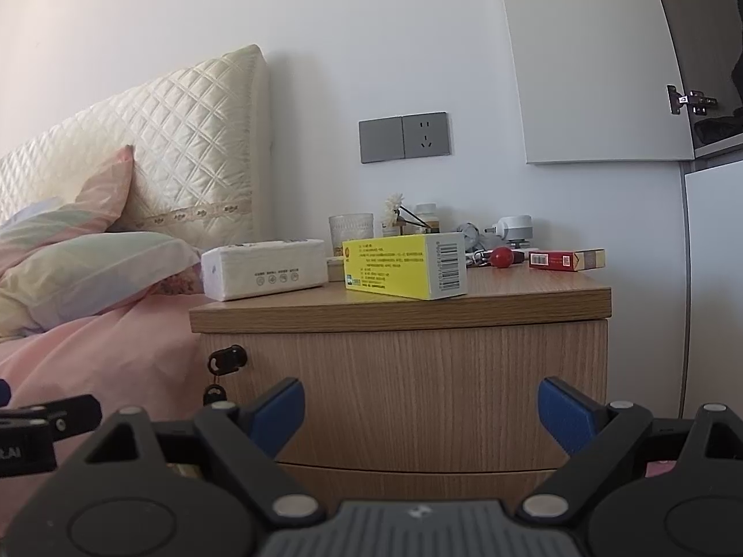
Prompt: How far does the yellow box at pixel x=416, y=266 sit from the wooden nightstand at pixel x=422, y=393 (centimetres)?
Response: ~11.3 centimetres

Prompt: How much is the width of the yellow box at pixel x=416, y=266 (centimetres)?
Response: ~5.1 centimetres

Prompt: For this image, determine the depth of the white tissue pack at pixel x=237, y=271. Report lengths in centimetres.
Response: ~42.9 centimetres

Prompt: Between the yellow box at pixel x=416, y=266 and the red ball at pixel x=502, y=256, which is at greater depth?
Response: the red ball

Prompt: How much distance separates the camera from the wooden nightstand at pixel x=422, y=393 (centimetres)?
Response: ~36.6 centimetres

